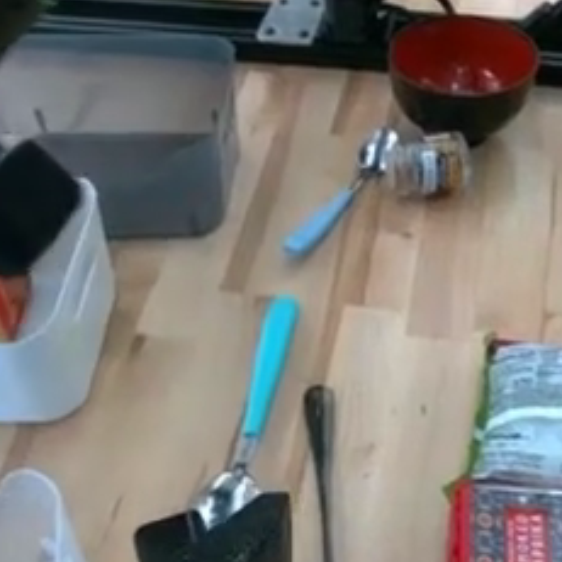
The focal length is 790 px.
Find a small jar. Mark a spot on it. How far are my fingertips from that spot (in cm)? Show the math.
Where the fingertips would meet: pixel (442, 522), depth: about 11.0 cm
Small jar: pixel (424, 161), depth: about 57.5 cm
Ahead = object depth - fingertip depth = 57.5 - 11.0 = 46.5 cm
Right of the fingertips: about 3.0 cm
Down from the fingertips: about -18.2 cm
Straight-line distance = sqrt(ahead^2 + right^2 + down^2) = sqrt(46.5^2 + 3.0^2 + (-18.2)^2) = 50.0 cm
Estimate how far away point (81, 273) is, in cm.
46.6
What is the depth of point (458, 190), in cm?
60.4
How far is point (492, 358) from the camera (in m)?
0.47
